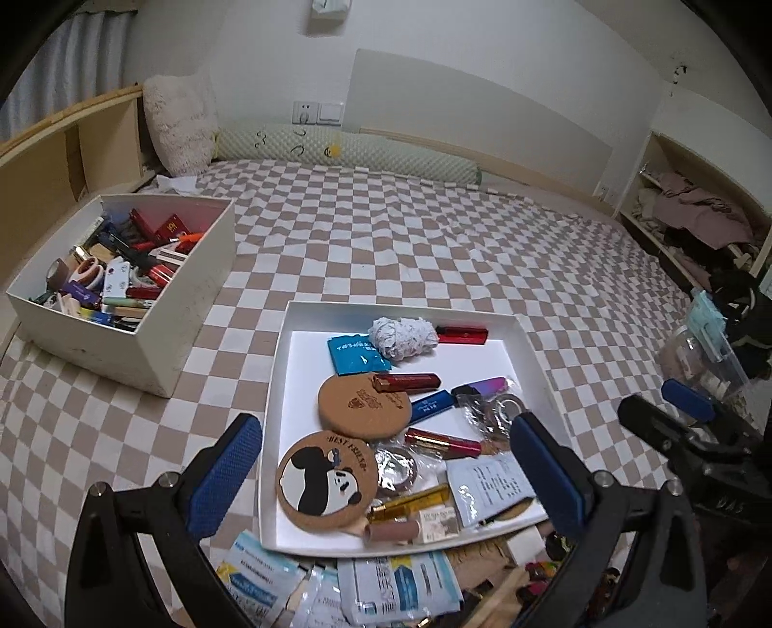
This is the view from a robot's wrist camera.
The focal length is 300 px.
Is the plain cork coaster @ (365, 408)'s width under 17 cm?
Yes.
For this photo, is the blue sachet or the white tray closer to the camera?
white tray
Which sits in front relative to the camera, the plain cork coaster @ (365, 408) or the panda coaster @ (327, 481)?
panda coaster
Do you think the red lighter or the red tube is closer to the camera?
red tube
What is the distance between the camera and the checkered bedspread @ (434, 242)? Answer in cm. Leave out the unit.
57.6
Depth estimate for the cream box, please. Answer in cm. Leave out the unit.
29.2
